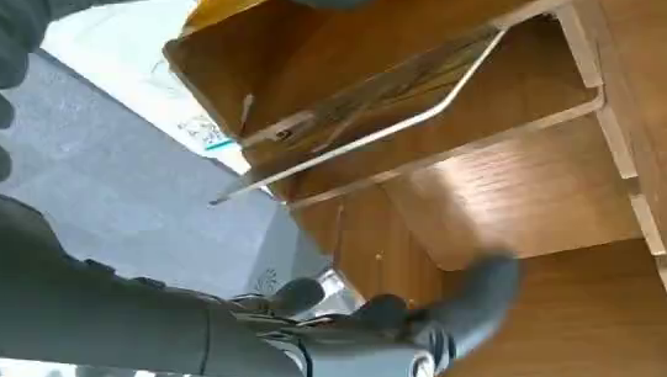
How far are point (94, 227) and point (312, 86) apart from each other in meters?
2.334

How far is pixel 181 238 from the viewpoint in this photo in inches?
88.77

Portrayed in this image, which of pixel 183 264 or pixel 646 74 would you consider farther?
pixel 183 264

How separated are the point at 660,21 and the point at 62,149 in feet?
6.181

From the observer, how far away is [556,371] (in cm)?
18.4

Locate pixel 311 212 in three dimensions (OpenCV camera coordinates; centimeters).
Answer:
(-0.7, 0.8, 17.9)

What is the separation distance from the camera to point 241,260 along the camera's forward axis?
7.775ft

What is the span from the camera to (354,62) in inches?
5.61

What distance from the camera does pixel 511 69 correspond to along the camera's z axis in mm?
133

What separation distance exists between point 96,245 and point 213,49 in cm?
250.3

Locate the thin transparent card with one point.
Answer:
[372,122]

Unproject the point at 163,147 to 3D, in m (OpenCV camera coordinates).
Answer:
(-0.521, -0.127, 1.677)

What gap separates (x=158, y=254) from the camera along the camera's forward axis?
2425 millimetres

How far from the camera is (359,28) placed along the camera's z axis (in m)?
0.149

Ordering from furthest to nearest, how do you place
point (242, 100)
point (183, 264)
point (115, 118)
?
point (183, 264) > point (115, 118) > point (242, 100)

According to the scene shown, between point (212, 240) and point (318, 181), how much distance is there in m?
2.137

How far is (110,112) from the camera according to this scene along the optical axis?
156.1cm
